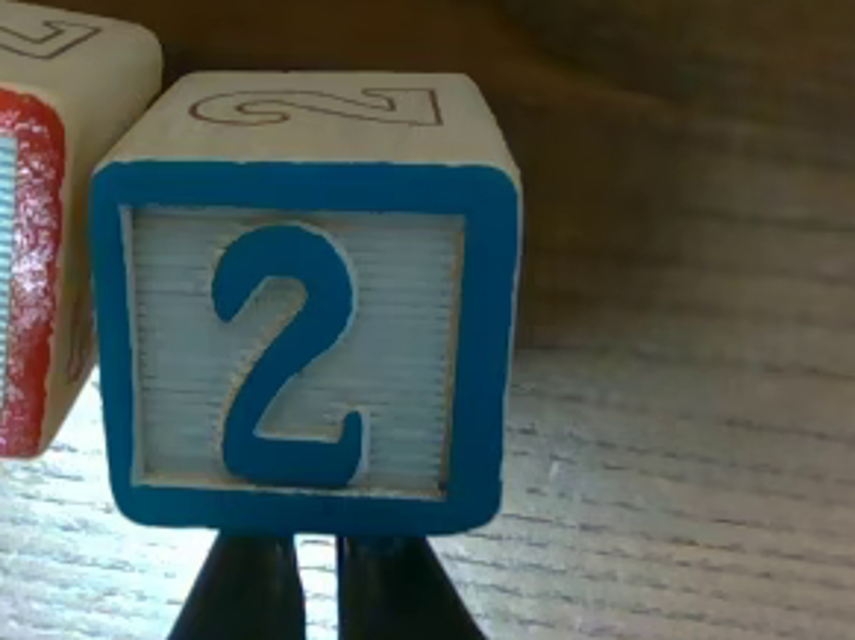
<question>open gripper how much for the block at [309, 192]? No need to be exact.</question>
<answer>Width-wise, the block at [309, 192] comes in at 3 centimetres.</answer>
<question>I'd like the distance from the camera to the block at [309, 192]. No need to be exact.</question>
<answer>The block at [309, 192] is at a depth of 7 centimetres.</answer>
